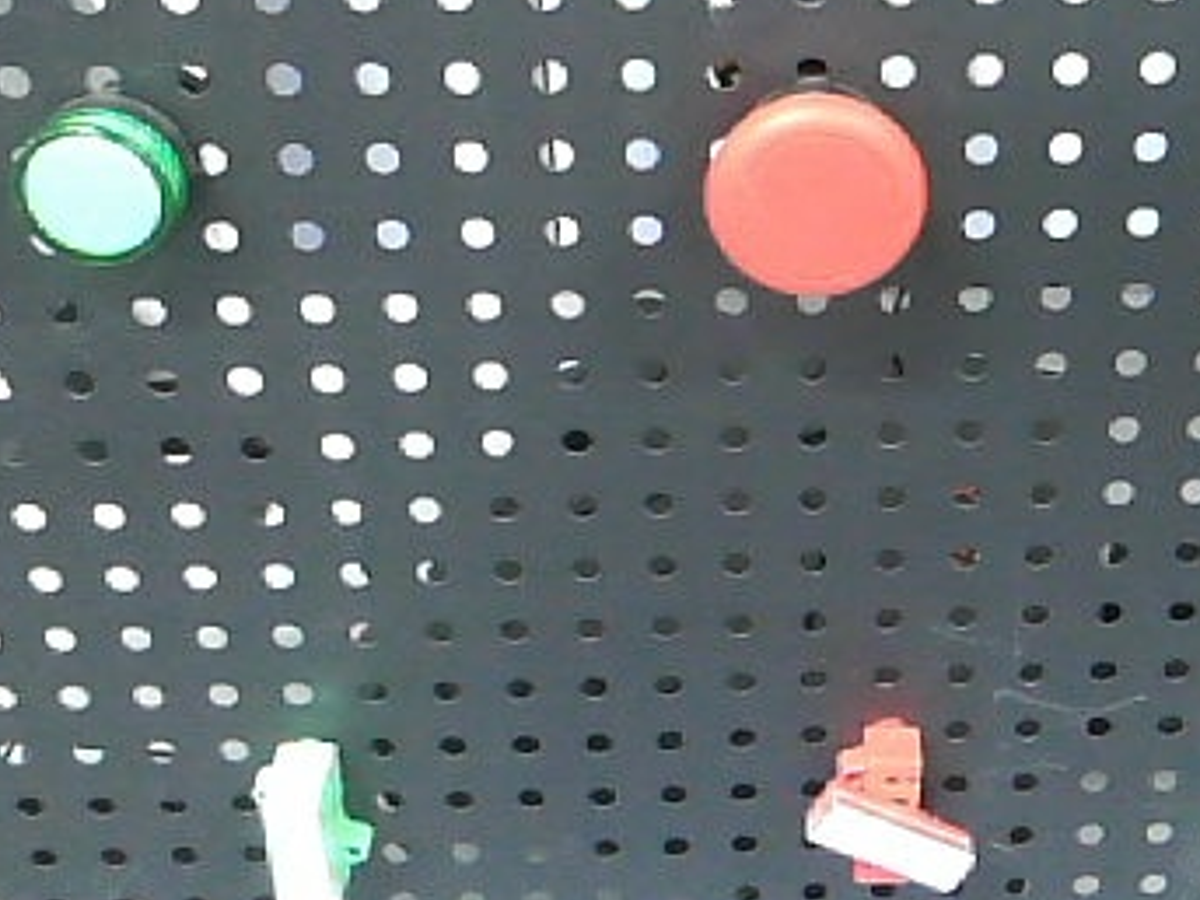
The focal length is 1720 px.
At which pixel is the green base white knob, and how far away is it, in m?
(306, 775), 0.372 m
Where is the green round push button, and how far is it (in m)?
(96, 180), 0.304 m
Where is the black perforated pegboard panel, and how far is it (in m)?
(547, 232), 0.325 m
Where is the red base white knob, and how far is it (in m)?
(879, 779), 0.375 m
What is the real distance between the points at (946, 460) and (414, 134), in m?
0.12
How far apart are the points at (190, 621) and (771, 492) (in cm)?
12.7
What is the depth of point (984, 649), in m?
0.37
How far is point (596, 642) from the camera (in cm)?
36.7
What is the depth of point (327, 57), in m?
0.31
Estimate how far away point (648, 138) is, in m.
0.32
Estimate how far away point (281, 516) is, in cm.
35.2
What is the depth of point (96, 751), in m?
0.38
